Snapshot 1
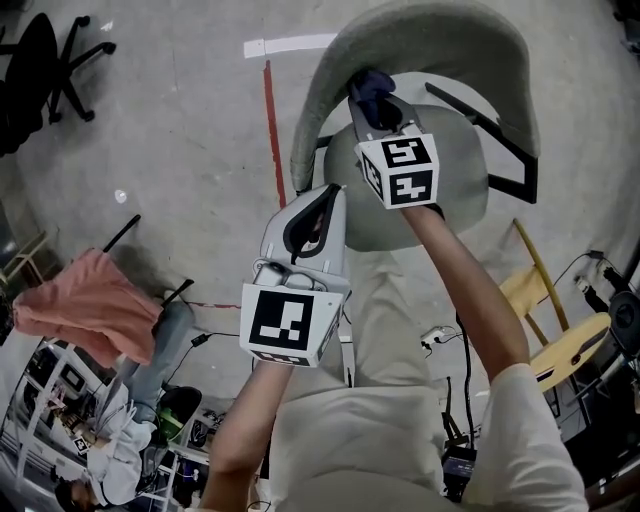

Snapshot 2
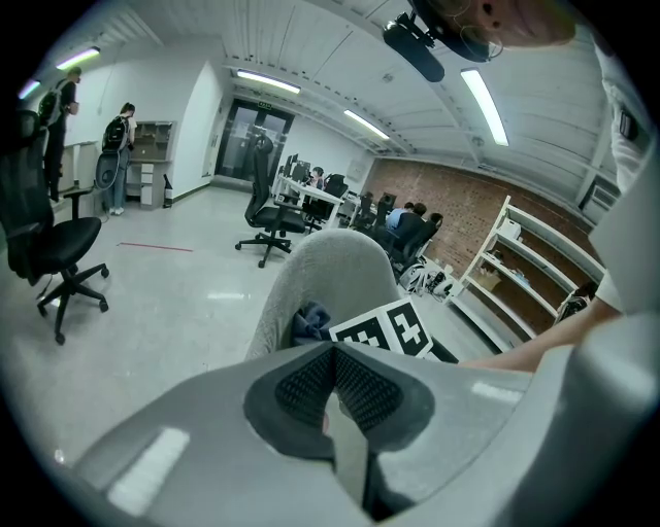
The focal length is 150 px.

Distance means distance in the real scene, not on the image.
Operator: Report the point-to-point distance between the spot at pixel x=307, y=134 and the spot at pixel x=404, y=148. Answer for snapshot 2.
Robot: 280cm.
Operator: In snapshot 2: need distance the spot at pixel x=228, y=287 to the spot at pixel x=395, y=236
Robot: 198cm.
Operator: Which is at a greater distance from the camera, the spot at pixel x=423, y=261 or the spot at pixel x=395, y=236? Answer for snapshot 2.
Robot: The spot at pixel x=423, y=261.
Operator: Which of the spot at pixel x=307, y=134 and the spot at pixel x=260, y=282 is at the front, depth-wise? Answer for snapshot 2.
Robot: The spot at pixel x=260, y=282.
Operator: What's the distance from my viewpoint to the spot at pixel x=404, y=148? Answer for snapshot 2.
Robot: 339cm.
